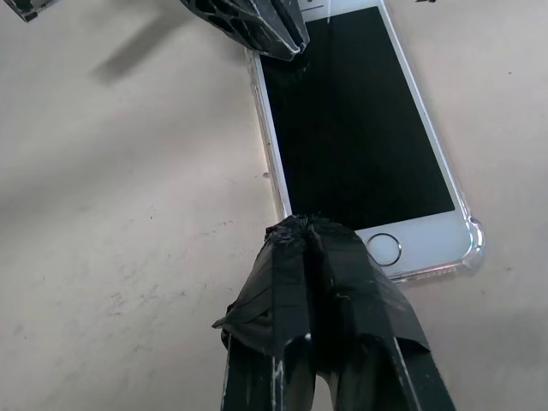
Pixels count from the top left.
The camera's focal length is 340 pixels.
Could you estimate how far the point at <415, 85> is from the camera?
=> 0.117 m.
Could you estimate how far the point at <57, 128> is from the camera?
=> 0.132 m.
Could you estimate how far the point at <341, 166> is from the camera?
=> 0.111 m.
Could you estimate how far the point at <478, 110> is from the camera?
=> 0.112 m.
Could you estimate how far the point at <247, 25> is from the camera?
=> 0.113 m.
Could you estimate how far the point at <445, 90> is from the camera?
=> 0.115 m.
